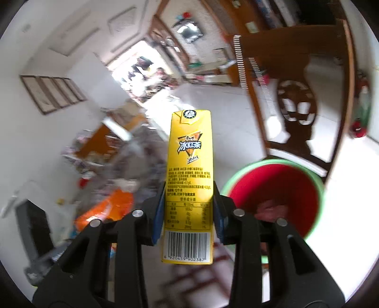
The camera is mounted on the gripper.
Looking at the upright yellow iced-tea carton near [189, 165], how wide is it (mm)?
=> 35mm.
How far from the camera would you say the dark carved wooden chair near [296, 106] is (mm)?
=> 359mm.
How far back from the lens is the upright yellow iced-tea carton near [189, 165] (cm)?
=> 10.8cm.
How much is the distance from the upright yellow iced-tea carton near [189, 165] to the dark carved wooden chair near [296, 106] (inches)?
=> 17.7in.
